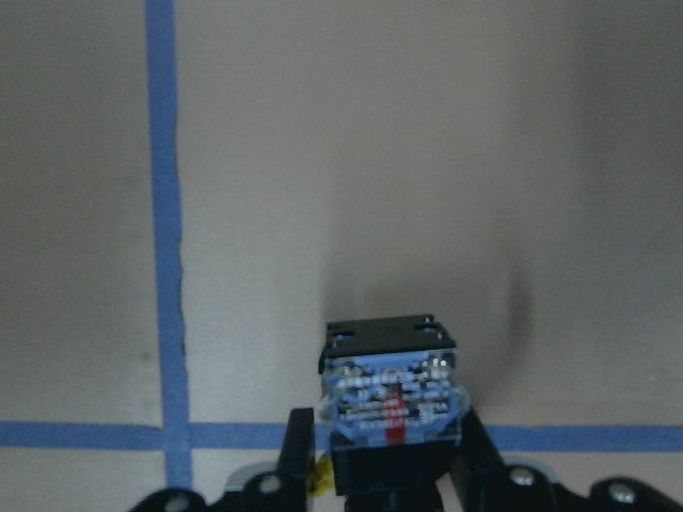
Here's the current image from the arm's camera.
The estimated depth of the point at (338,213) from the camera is 0.17 metres.
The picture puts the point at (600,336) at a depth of 0.17 metres.
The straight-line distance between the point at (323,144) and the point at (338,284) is 0.05 metres.
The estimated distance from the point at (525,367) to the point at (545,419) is 0.02 metres.
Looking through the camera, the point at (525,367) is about 0.17 metres away.
